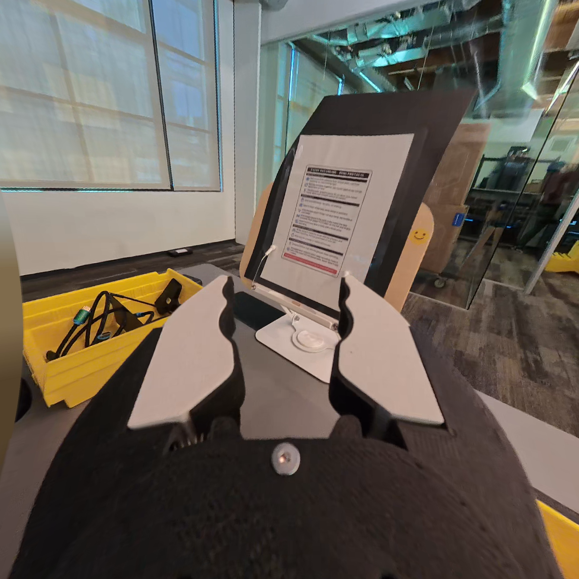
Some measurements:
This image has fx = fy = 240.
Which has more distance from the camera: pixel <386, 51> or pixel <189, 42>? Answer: Of pixel <189, 42> and pixel <386, 51>, the one with the larger depth is pixel <386, 51>.
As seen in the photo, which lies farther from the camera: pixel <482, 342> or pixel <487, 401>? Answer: Checking pixel <482, 342> against pixel <487, 401>, the farther from the camera turns out to be pixel <482, 342>.
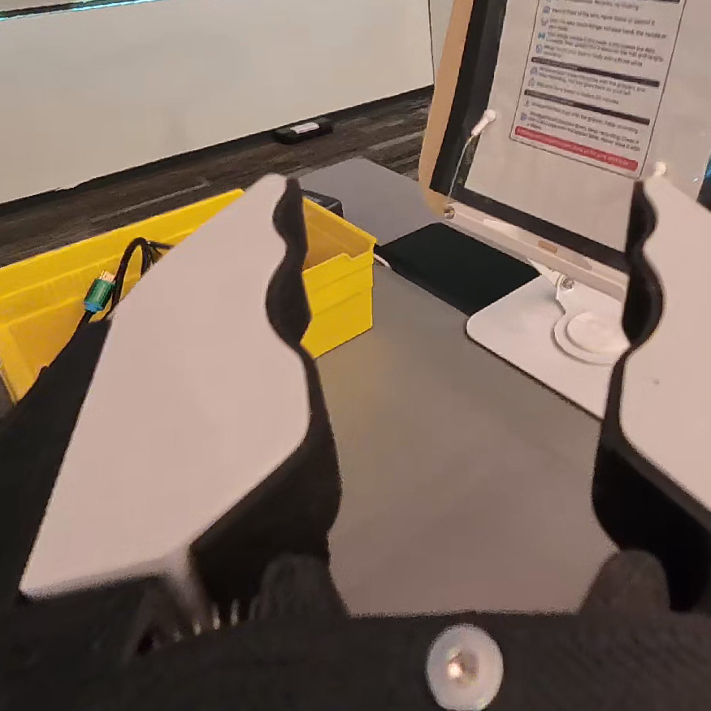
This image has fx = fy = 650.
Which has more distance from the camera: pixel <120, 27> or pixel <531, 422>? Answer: Of pixel <531, 422> and pixel <120, 27>, the one with the larger depth is pixel <120, 27>.
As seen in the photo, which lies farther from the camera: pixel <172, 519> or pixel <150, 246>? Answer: Checking pixel <172, 519> against pixel <150, 246>, the farther from the camera turns out to be pixel <150, 246>.
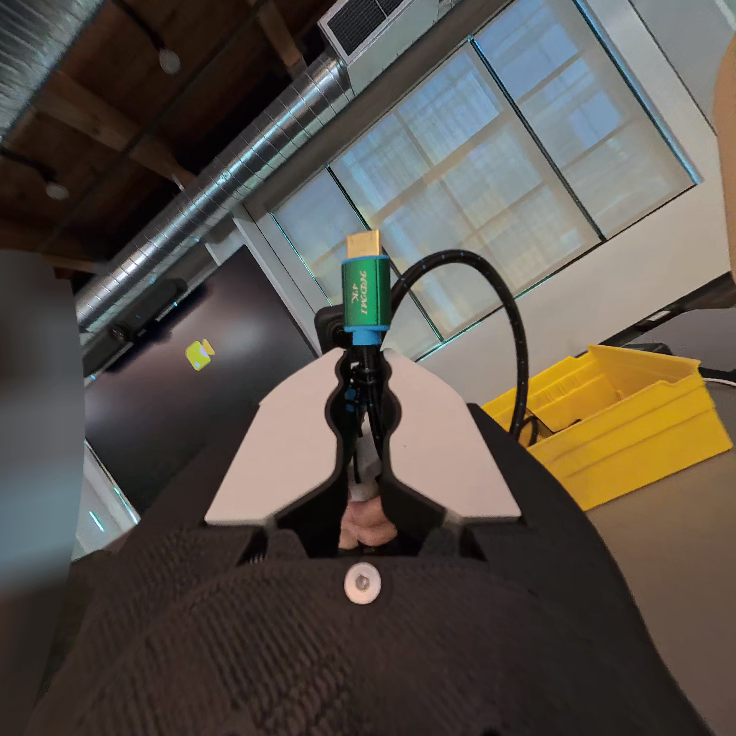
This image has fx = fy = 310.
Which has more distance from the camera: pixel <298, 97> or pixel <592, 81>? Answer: Of pixel <592, 81> and pixel <298, 97>, the one with the larger depth is pixel <592, 81>.
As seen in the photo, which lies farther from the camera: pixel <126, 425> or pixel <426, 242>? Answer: Checking pixel <126, 425> against pixel <426, 242>, the farther from the camera turns out to be pixel <426, 242>.
